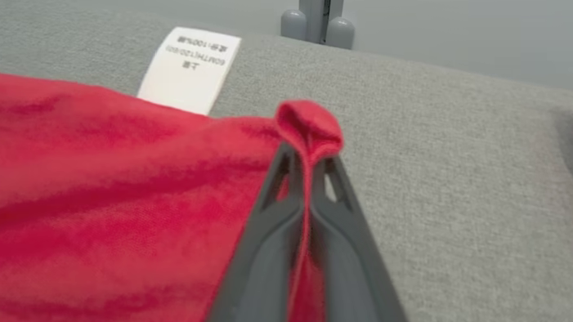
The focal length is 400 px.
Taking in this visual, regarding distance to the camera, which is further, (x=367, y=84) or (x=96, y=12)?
(x=96, y=12)

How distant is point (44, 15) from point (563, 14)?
0.565 meters

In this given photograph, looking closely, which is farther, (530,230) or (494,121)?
(494,121)

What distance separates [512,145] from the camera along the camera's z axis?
219mm

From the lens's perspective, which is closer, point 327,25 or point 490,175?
point 490,175

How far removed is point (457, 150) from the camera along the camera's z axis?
0.213m

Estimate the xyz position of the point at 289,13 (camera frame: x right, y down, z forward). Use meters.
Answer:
(0.005, -0.216, 0.568)

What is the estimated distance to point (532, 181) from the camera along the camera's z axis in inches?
7.86

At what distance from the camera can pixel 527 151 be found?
0.217 metres

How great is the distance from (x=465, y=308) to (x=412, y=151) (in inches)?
3.36

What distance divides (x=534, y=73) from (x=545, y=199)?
43.1 cm

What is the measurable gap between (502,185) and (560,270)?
0.155 ft

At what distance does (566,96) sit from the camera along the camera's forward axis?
27.4 cm

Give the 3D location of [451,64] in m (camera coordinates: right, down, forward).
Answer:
(0.242, -0.142, 0.561)

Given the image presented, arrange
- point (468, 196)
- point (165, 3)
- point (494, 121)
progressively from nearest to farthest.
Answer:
point (468, 196), point (494, 121), point (165, 3)

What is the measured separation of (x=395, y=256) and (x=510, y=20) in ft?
1.537

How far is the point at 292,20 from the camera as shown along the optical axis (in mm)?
572

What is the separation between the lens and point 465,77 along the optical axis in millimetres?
284

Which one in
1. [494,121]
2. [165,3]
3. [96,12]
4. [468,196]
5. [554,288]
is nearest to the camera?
[554,288]

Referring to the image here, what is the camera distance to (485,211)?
0.604ft

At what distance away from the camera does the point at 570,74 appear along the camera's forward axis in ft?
1.697

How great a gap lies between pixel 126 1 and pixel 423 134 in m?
0.597

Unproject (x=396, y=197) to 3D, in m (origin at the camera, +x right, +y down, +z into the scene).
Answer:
(0.052, 0.017, 0.187)
